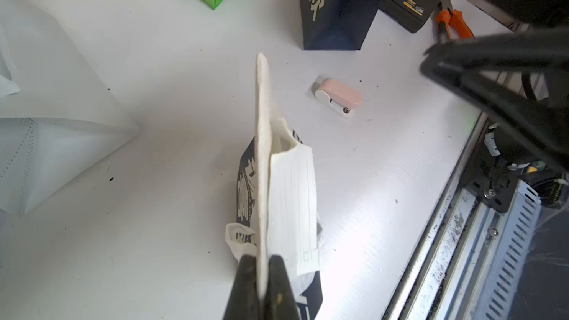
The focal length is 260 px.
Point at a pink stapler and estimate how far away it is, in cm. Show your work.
Pixel: (336, 94)
Endpoints: (321, 83), (356, 108)
Span in pixels = √((356 − 321)² + (108 − 83)²) = 43 px
Physical span ≈ 6.3 cm
Depth = focal length × physical span / span in pixels = 260 × 6.3 / 43 = 38.1 cm
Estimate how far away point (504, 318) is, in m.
0.324
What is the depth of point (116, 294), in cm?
29.5
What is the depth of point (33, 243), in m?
0.304
